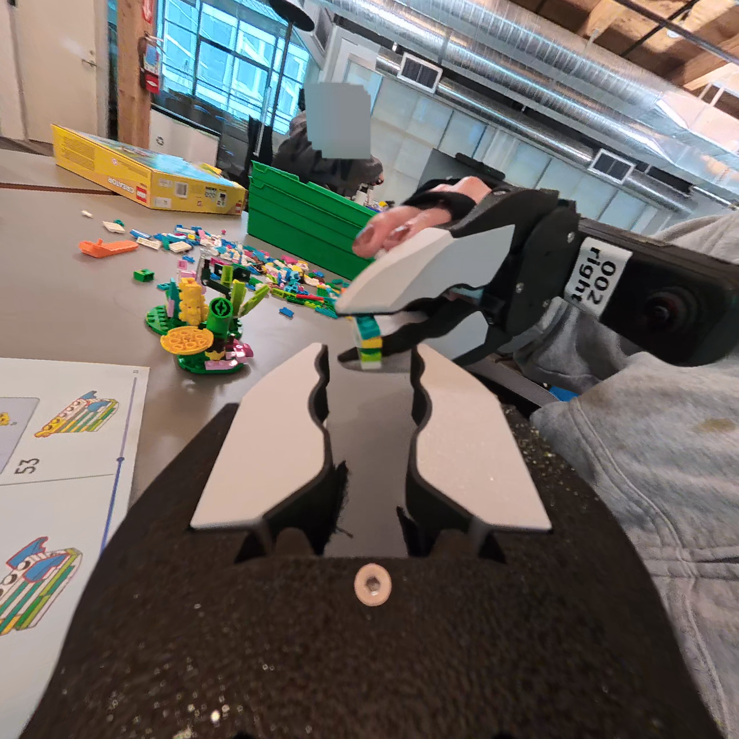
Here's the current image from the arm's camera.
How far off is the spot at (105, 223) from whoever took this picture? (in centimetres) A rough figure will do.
It's 40 cm away.
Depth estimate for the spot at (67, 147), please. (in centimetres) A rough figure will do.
Looks like 52 cm.
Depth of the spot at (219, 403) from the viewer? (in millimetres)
Roughly 221 mm.
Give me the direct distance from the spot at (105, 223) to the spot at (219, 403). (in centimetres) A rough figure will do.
About 36 cm.
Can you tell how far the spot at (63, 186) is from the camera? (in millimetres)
Estimated at 464 mm.
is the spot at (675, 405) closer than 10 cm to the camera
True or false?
false
